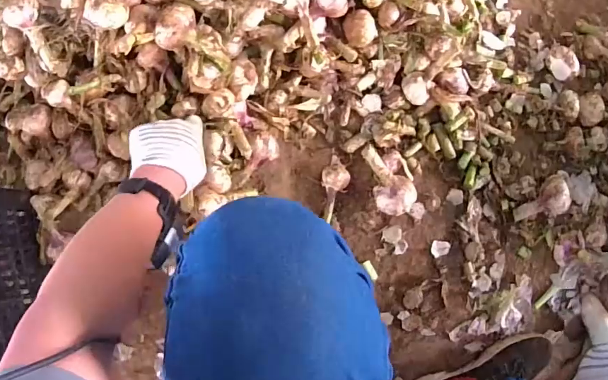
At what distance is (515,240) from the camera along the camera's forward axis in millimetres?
641

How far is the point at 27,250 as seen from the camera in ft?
2.006

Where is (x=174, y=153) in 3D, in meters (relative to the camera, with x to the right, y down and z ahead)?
(-0.147, -0.041, 0.479)

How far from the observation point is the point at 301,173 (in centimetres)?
67.8

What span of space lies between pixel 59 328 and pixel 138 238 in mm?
125

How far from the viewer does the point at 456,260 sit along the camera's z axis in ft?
2.116

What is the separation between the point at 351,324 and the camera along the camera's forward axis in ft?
0.871

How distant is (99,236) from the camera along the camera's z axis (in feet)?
1.082

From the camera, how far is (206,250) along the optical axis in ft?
0.826

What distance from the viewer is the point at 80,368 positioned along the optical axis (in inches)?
9.37

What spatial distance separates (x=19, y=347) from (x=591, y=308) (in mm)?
463

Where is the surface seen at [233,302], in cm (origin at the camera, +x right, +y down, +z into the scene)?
(-3.7, 6.2, 23.0)

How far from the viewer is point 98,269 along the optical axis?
0.300 m

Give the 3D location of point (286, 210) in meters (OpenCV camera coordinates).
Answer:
(-0.011, 0.013, 0.272)
